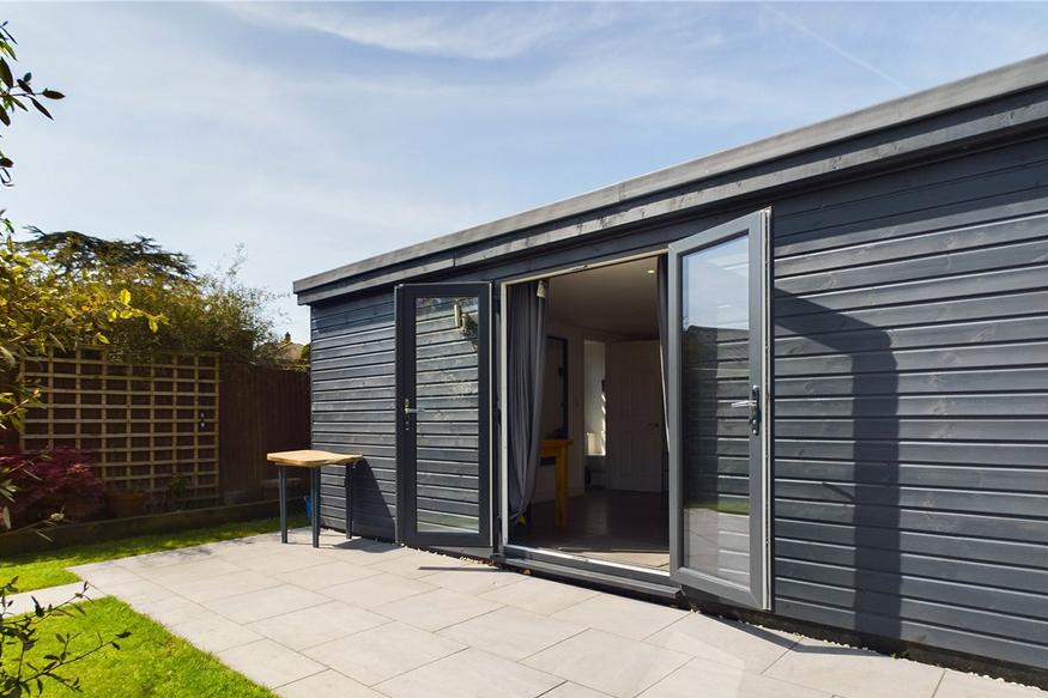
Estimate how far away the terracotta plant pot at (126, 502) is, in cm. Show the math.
Edges: (108, 502), (145, 502)
Actual size ≈ 38.0 cm
Size in the image = 145 − 108 = 37 px
Focal length ≈ 600 px
Depth = focal length × actual size / size in the image = 600 × 38.0 / 37 = 616.2 cm
